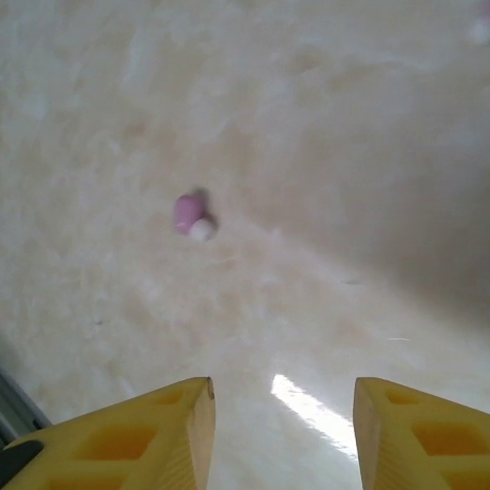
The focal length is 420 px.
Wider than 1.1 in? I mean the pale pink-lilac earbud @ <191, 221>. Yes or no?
no

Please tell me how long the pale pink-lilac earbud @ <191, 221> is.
1.0 in

